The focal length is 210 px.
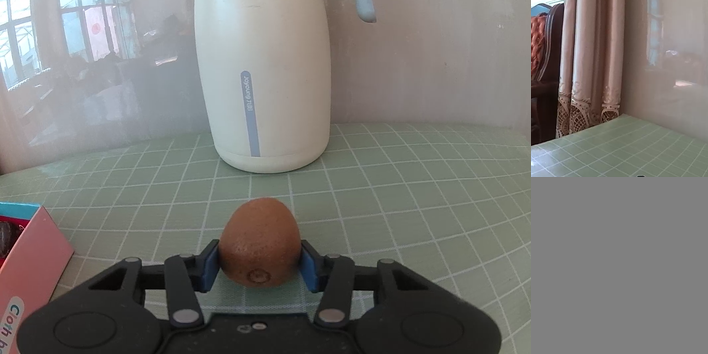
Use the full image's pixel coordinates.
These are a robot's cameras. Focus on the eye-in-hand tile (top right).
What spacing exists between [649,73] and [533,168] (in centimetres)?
47.7

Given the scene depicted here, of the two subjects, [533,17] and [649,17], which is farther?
[533,17]

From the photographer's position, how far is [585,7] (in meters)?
0.62

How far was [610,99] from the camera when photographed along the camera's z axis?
69.1 centimetres

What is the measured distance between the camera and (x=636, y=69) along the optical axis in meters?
0.71

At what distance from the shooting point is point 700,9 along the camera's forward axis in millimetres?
572

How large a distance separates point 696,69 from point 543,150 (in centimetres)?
46.4

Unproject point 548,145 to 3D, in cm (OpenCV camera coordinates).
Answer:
(-13.9, 11.2, 39.3)

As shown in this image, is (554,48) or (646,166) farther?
(554,48)

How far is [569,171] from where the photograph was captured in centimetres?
32.3

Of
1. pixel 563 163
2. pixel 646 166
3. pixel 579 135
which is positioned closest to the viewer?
pixel 563 163

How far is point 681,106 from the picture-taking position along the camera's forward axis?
624 millimetres

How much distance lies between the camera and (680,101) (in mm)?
625

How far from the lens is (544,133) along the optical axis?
73.5cm

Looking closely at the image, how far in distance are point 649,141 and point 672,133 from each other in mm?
107

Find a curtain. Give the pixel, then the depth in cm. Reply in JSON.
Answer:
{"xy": [590, 43], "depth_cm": 64.5}

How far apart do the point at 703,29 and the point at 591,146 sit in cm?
45.1

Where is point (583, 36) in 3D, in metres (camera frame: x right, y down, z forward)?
(-0.104, -0.159, 0.634)
